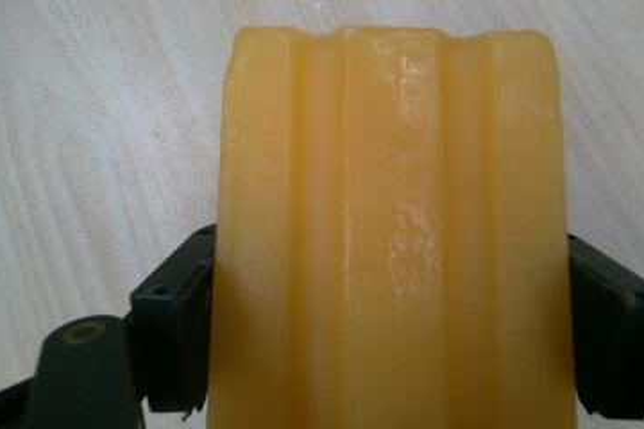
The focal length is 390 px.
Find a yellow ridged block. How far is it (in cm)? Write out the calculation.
Location: (392, 322)
Edge pixels: (219, 227), (564, 227)
Size in the image = 564 - 219 = 345 px
Physical size ≈ 6.3 cm
Distance from the camera = focal length * physical size / size in the image = 390 * 6.3 / 345 = 7.1 cm
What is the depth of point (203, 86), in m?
0.11
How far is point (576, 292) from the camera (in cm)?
7.3
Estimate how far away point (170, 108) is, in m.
0.11
